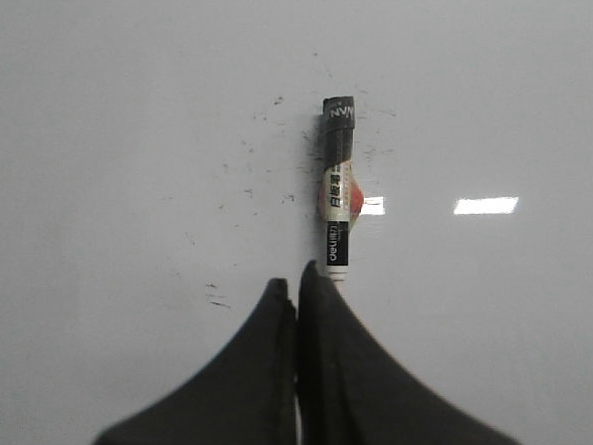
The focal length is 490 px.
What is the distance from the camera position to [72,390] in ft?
1.12

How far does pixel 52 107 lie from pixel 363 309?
25.7 cm

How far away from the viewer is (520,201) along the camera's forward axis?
33.5 cm

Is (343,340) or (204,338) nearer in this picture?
(343,340)

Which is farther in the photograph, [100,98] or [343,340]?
[100,98]

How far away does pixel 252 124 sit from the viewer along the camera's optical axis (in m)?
0.34

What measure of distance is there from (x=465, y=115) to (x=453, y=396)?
0.19 meters

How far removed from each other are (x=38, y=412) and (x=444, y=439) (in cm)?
35.5

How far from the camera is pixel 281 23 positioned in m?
0.34

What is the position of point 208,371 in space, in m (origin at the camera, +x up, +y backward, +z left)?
(-0.022, -0.075, 0.013)

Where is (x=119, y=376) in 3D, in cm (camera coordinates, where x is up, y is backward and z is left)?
(-10.3, -34.0, 11.9)

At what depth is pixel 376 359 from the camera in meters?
0.08

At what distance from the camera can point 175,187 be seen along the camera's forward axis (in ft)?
1.12

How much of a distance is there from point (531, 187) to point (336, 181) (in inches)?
5.46

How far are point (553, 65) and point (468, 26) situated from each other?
0.06 meters

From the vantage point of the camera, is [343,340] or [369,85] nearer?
[343,340]

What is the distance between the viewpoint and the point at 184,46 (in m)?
0.34

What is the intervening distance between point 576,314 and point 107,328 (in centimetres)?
31.5

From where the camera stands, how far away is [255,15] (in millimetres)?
344

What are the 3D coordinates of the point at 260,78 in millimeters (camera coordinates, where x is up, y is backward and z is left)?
(101, -343, 25)

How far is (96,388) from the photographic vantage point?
340 millimetres
